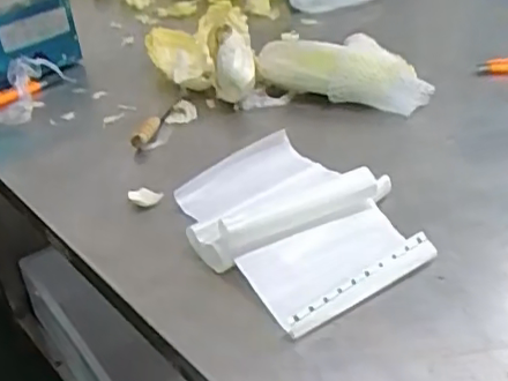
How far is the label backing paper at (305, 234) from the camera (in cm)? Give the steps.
Edge pixels: (208, 266), (368, 168)
Real size ≈ 24.4 cm
Apparent size = √((368 − 208)² + (266 − 168)²) = 188 px
Focal length ≈ 680 px
Distance from the camera = focal length × real size / apparent size = 680 × 24.4 / 188 = 88.3 cm
